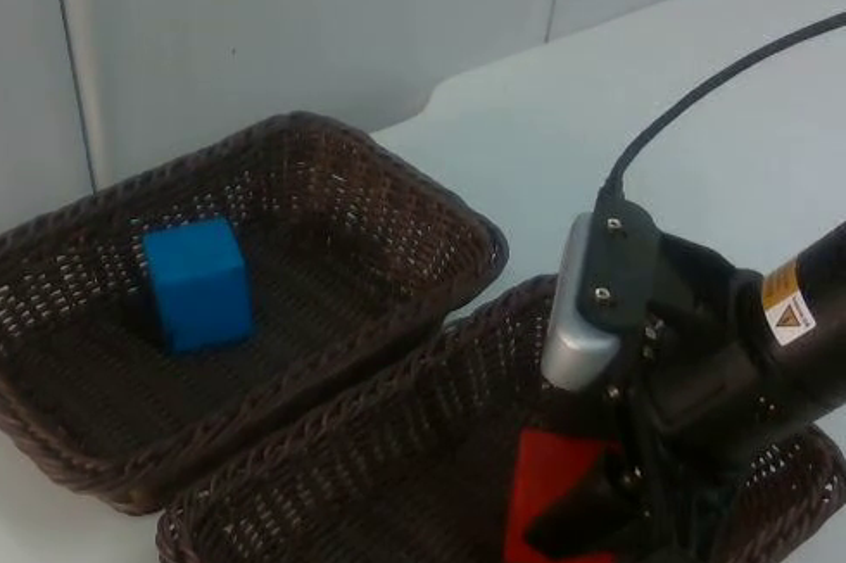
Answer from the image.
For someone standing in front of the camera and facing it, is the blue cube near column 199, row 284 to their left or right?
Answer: right
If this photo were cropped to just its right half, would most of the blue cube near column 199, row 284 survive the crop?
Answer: no
